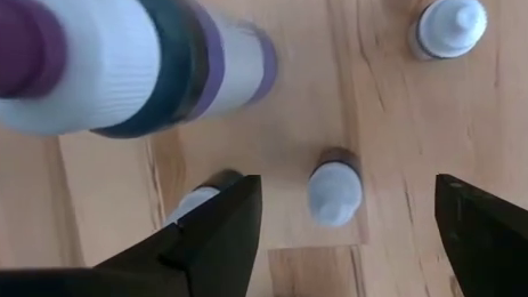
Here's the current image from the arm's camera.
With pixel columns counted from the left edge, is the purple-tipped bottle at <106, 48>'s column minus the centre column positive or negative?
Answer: negative
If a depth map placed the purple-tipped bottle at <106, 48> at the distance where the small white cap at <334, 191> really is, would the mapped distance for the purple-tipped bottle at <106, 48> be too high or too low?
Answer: too high
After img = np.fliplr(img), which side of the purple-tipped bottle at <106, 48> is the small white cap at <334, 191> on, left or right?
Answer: left
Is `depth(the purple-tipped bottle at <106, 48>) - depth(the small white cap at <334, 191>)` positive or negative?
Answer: negative
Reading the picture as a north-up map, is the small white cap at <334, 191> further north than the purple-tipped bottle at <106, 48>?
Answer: no
